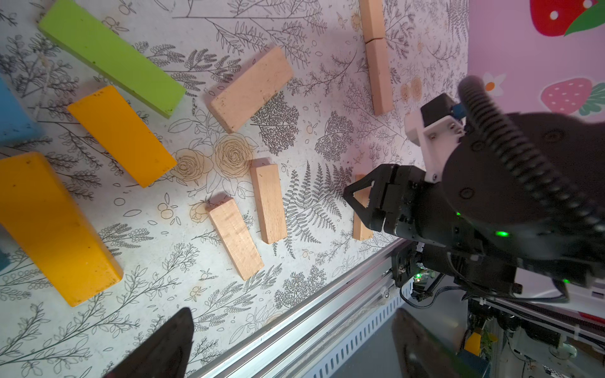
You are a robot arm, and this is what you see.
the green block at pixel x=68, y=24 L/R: Left.
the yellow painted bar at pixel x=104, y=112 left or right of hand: Left.
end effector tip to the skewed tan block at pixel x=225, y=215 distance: 11.7 centimetres.
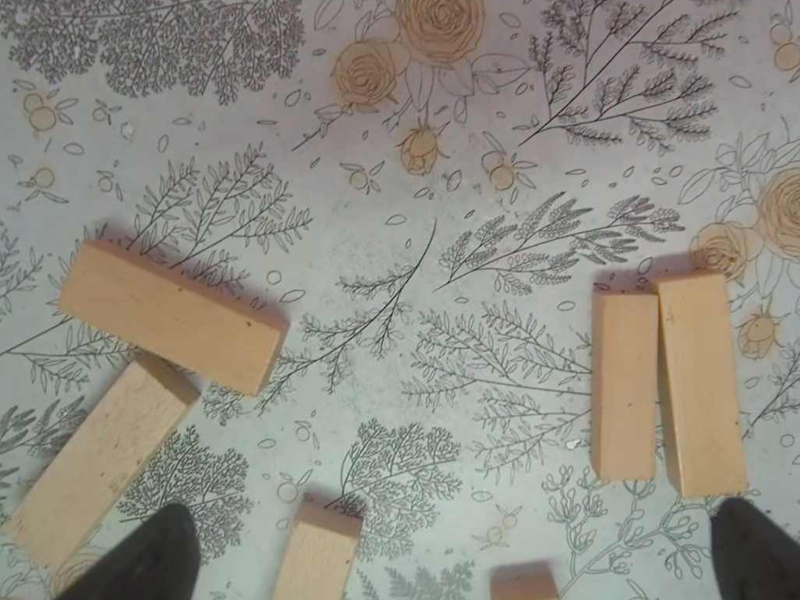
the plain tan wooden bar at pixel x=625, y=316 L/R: Right.
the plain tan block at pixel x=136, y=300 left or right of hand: Left.
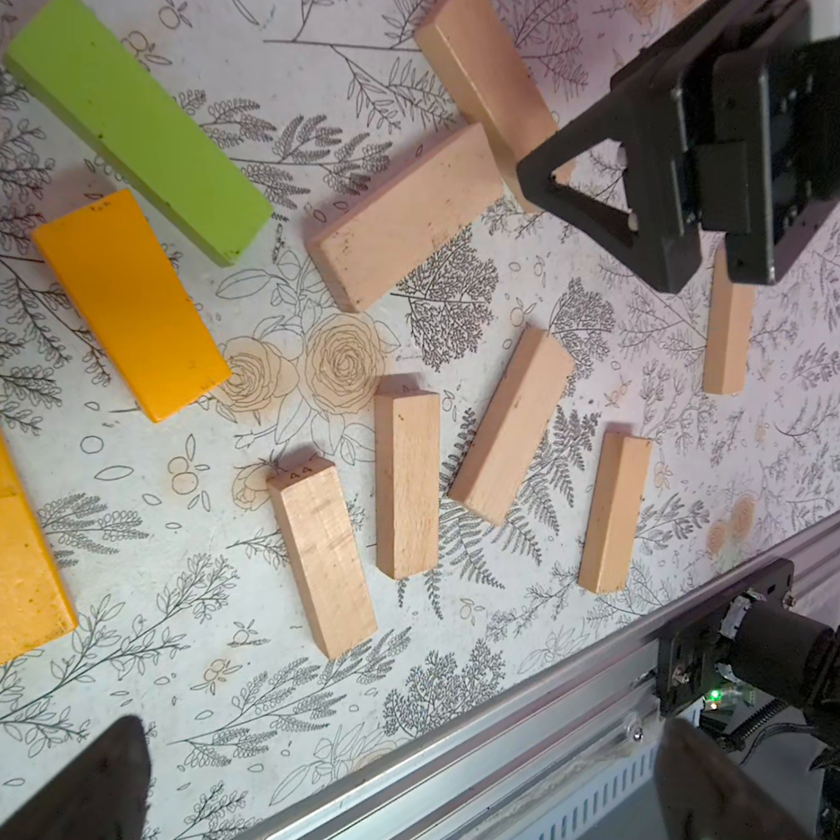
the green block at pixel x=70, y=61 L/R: Left.
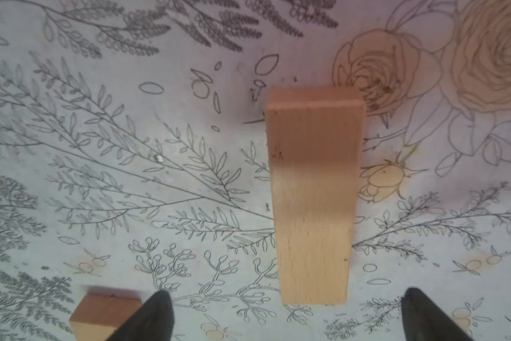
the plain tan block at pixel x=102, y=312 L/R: Left.
